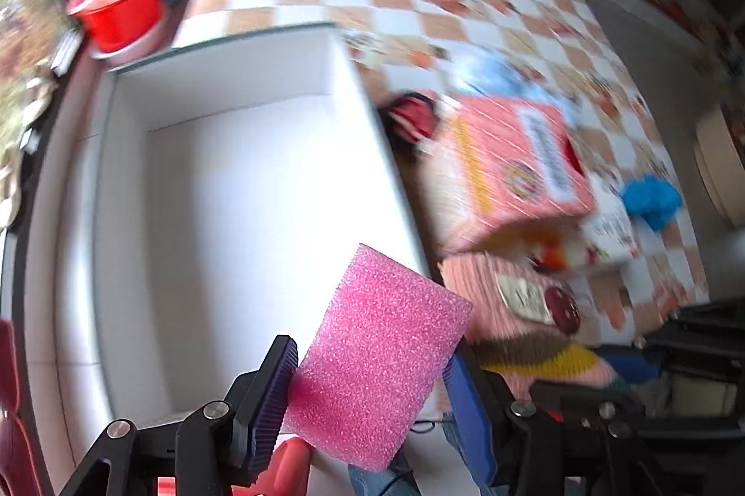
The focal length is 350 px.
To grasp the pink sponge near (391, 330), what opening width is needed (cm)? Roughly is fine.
4 cm

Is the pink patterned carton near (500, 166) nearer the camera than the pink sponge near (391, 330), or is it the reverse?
the pink sponge

